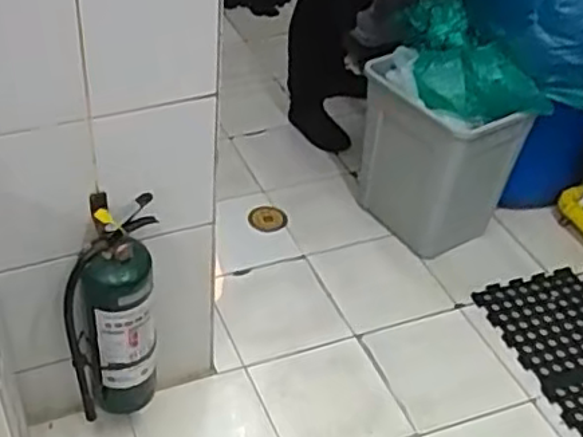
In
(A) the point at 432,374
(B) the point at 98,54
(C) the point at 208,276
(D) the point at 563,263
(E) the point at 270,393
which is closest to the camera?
(B) the point at 98,54

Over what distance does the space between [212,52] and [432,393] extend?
1.064 metres

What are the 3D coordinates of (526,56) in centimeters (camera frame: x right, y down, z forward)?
(56.4, -39.4, 194.4)

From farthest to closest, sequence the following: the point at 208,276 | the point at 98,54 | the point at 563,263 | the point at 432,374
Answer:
the point at 563,263 > the point at 432,374 > the point at 208,276 > the point at 98,54

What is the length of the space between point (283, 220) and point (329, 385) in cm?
58.3

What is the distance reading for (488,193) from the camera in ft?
6.910

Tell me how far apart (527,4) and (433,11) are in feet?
0.860

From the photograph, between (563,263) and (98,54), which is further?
(563,263)

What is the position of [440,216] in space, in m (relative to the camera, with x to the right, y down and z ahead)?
(0.404, -0.006, 2.174)

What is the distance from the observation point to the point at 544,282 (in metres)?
2.124

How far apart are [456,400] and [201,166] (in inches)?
35.57

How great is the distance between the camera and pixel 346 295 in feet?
6.870

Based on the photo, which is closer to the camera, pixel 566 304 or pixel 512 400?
pixel 512 400

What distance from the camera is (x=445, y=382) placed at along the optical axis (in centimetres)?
192.8

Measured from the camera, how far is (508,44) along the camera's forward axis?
195.9 centimetres

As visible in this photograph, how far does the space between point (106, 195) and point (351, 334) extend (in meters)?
0.827

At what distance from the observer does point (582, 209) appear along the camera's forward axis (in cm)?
227.4

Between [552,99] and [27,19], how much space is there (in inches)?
53.51

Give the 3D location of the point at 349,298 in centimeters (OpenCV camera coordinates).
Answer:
(15.0, 21.4, 208.3)

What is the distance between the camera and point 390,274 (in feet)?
7.024

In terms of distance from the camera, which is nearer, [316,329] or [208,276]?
[208,276]

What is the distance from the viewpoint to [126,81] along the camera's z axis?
1226mm

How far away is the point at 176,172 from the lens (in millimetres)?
1379
